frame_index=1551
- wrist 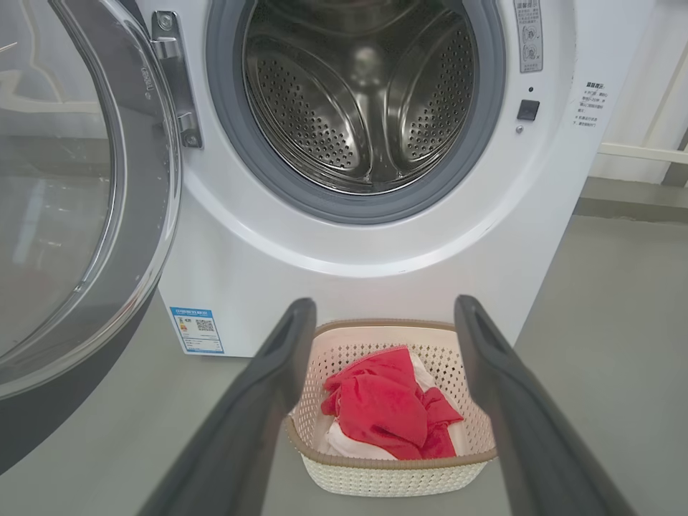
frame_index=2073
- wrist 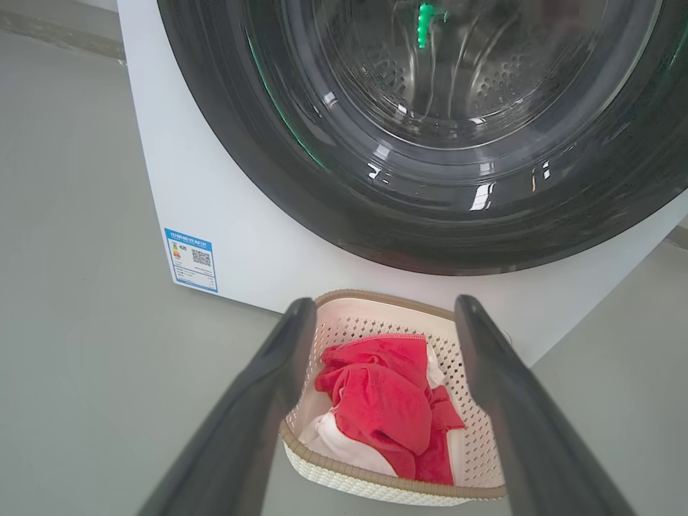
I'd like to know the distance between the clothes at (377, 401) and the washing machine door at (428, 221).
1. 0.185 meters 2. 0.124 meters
1
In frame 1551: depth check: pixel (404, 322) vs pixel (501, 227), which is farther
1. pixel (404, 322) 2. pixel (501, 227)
1
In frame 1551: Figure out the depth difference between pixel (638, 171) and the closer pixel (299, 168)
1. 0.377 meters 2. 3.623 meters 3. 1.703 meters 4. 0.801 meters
4
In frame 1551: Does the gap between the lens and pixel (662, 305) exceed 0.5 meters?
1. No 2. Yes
2
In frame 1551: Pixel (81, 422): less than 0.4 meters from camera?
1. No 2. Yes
1
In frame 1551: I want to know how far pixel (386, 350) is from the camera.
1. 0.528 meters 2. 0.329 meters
1
